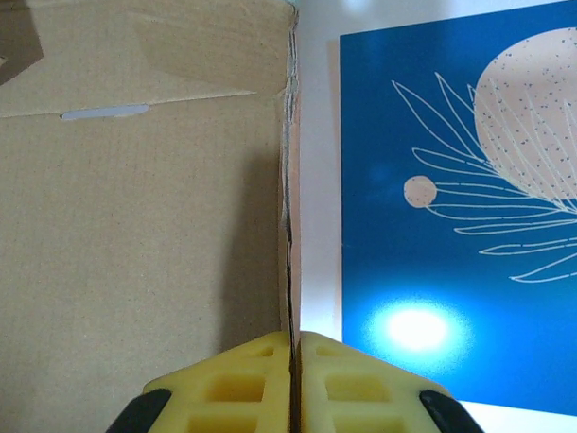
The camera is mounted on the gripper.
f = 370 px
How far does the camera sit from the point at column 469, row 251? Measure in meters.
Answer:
0.400
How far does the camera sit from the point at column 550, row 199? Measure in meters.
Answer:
0.377
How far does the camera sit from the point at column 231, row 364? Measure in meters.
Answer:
0.075
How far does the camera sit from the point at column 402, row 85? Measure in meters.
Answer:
0.421
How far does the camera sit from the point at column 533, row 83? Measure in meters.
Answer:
0.382
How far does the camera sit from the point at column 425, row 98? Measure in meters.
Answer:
0.413
